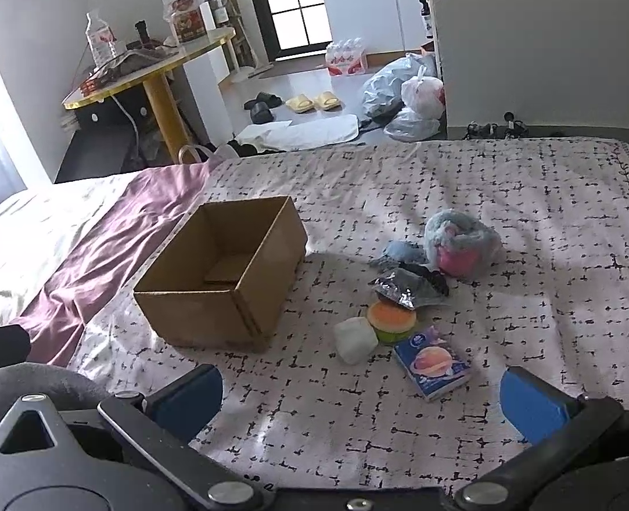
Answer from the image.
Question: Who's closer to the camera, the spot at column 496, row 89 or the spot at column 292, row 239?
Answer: The spot at column 292, row 239

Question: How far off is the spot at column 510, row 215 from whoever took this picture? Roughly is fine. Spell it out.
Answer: Fifty-seven centimetres

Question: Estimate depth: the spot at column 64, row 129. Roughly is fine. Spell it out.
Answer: One hundred sixty-two centimetres

